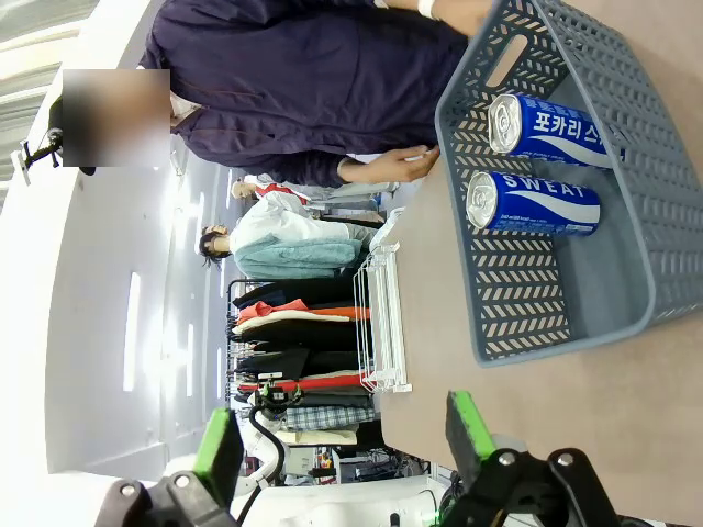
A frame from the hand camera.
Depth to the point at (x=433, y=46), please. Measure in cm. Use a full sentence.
In camera coordinates, the point at (x=433, y=46) has a depth of 63.1 centimetres.

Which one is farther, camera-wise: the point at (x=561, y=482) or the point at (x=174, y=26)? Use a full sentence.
As for the point at (x=561, y=482) and the point at (x=174, y=26), the farther away is the point at (x=174, y=26).

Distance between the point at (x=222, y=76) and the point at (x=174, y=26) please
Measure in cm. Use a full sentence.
Going straight from the point at (x=222, y=76) to the point at (x=174, y=26) covers 14.0 centimetres.

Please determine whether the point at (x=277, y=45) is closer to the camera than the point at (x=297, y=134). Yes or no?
yes

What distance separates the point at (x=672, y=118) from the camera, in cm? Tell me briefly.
The point at (x=672, y=118) sits 24.9 centimetres from the camera.

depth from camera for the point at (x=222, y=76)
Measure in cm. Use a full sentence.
Relative to the camera, the point at (x=222, y=76) sits at a depth of 64.3 centimetres.

